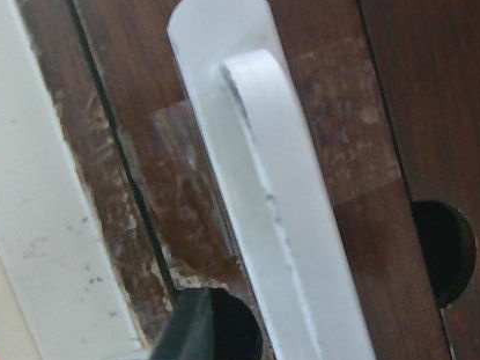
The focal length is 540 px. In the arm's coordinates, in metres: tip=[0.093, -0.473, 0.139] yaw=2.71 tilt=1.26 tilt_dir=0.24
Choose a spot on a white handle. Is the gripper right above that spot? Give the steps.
White handle: pixel (222, 30)
Going straight down, the gripper lands at: (349, 292)
Offset right in the picture ≈ -0.061 m
Offset up in the picture ≈ 0.057 m
Picture right, in the arm's axes = (cos(yaw), sin(yaw)) = (cos(2.71), sin(2.71)) = (-0.908, 0.418)
Picture up, in the arm's axes = (-sin(yaw), cos(yaw)) = (-0.418, -0.908)
Move = offset right · picture right + offset up · picture up = -0.061 · (-0.908, 0.418) + 0.057 · (-0.418, -0.908) = (0.032, -0.077) m
New position = tip + move = (0.093, -0.473) + (0.032, -0.077) = (0.125, -0.550) m
Length of the move = √(0.032² + (-0.077)²) = 0.083 m
Lined up (within 0.02 m)? 0.083 ≥ 0.02, so no
